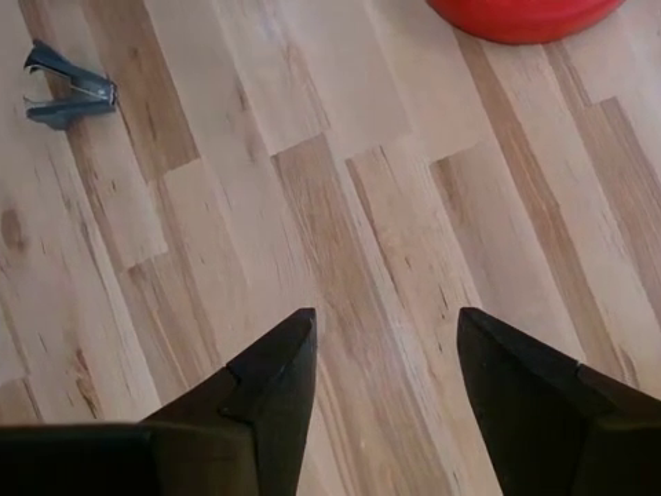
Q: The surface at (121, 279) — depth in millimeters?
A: approx. 312 millimeters
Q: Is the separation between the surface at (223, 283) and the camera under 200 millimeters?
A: nope
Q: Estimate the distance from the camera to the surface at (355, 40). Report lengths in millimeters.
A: approx. 279 millimeters
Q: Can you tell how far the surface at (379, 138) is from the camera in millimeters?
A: approx. 276 millimeters
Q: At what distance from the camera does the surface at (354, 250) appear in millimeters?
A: approx. 280 millimeters
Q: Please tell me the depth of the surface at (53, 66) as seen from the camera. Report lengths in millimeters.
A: approx. 295 millimeters
